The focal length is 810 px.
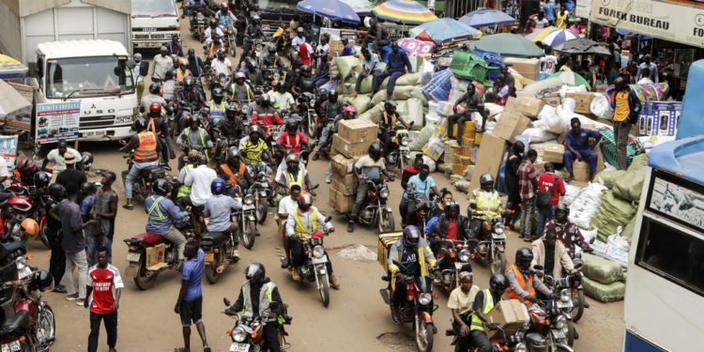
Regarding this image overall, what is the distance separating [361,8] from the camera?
27891mm

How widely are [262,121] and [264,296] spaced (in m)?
7.59

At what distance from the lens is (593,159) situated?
14.7 m

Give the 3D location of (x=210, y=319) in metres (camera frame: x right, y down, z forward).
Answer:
(-1.82, 1.85, 10.45)

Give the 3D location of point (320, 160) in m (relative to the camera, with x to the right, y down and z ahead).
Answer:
(-0.71, -0.36, 18.28)

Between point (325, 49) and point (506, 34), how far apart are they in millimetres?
5344

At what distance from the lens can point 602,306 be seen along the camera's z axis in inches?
460

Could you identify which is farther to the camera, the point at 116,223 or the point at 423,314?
the point at 116,223

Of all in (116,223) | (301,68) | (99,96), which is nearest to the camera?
(116,223)

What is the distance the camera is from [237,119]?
15.2 m

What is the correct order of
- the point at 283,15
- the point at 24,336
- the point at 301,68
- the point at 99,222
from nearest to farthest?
the point at 24,336, the point at 99,222, the point at 301,68, the point at 283,15

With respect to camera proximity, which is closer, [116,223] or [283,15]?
[116,223]

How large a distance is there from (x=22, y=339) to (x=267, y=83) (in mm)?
11690

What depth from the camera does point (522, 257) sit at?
372 inches

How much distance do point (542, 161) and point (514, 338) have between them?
7.24m

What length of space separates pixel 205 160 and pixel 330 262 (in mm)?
2498

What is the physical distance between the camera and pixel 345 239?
13.6 m

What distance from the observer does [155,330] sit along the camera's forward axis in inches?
399

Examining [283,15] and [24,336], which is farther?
[283,15]

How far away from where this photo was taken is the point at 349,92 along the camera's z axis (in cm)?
2042

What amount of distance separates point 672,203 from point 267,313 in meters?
4.13

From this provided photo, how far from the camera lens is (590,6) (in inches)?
799

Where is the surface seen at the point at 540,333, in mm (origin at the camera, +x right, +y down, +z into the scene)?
(2092, 1753, 9008)
